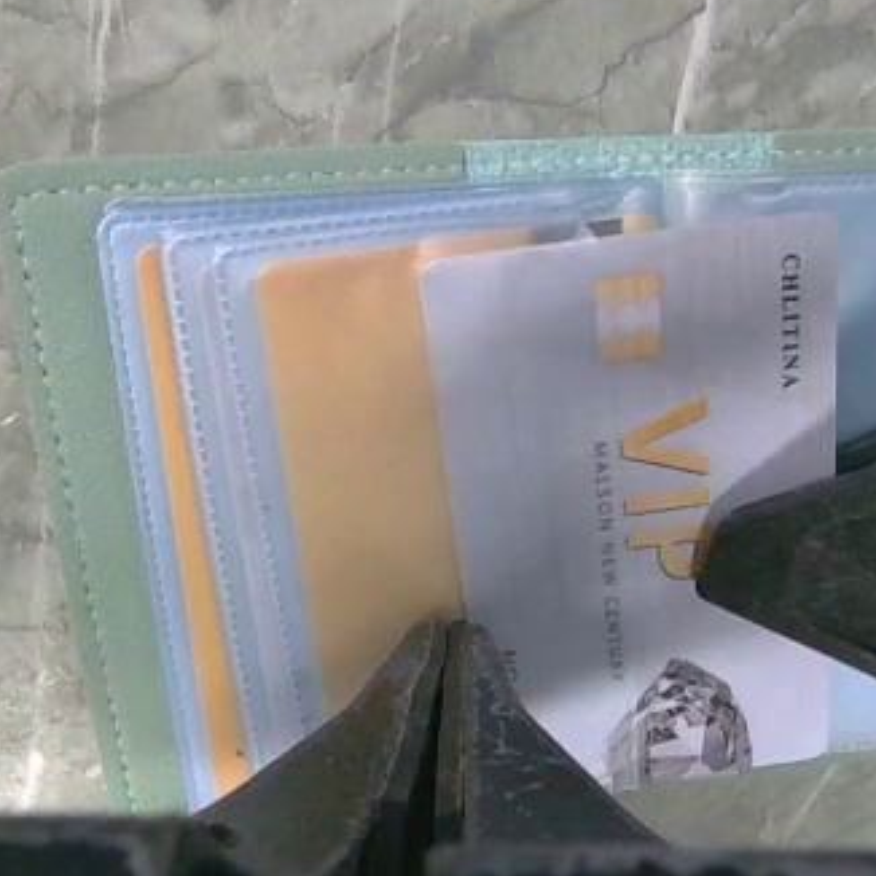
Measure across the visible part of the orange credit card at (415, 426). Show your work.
True size ≈ 5.2 cm
Edge pixels: (391, 249), (442, 616)
Size in the image = sqrt((442 - 391)^2 + (616 - 249)^2) = 371 px
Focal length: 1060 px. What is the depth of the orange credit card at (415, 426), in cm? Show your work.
Distance from the camera = focal length * true size / size in the image = 1060 * 5.2 / 371 = 14.9 cm
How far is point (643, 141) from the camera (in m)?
0.146
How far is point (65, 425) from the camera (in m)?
0.140
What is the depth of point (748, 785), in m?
0.191
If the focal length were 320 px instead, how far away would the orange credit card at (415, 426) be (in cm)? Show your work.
Distance from the camera = focal length * true size / size in the image = 320 * 5.2 / 371 = 4.5 cm
